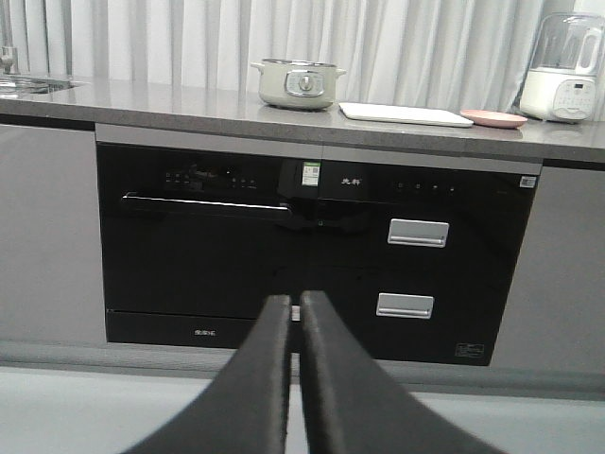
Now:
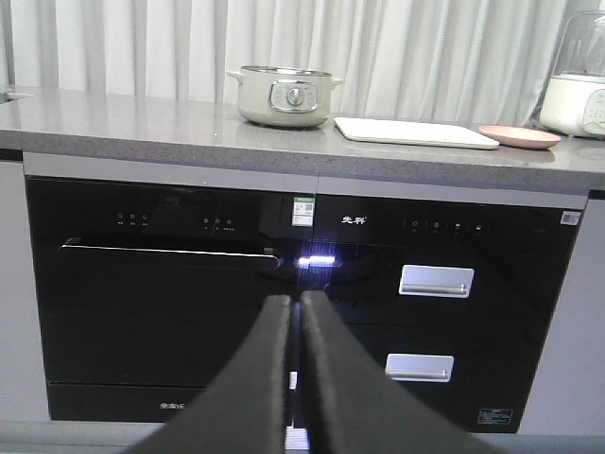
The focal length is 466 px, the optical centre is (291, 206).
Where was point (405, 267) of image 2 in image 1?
[392, 220]
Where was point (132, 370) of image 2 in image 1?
[173, 302]
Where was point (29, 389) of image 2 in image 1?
[91, 316]
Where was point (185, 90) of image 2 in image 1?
[214, 80]
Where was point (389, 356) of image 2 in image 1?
[380, 295]
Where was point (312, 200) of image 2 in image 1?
[318, 164]
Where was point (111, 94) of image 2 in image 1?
[152, 83]
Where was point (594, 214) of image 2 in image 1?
[548, 179]
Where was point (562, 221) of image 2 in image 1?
[521, 185]
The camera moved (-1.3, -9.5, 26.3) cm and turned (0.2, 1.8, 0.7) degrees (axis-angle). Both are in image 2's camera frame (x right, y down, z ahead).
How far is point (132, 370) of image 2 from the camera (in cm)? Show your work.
Match in image 1: (173, 302)
Lens distortion: small
Corrected for the turn = (173, 302) rotated by (-0.2, -1.8, -0.7) degrees = (158, 306)
Shift in y = 306 − 370 = -64 px
Pixels from centre = 306 − 206 = 100 px
Depth = (focal length × move down − pixels from centre × move ahead) / shift = (466 × (-9.5) − 100 × 26.3) / (-64) = (-4427 − 2630) / (-64) = -7057 / (-64) = 110.3 cm
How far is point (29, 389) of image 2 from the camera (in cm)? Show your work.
Match in image 1: (91, 316)
Lens distortion: small
Corrected for the turn = (91, 316) rotated by (-0.2, -1.8, -0.7) degrees = (75, 322)
Shift in y = 322 − 389 = -67 px
Pixels from centre = 322 − 206 = 116 px
Depth = (focal length × move down − pixels from centre × move ahead) / shift = (466 × (-9.5) − 116 × 26.3) / (-67) = (-4427 − 3050.8) / (-67) = -7477.8 / (-67) = 111.6 cm
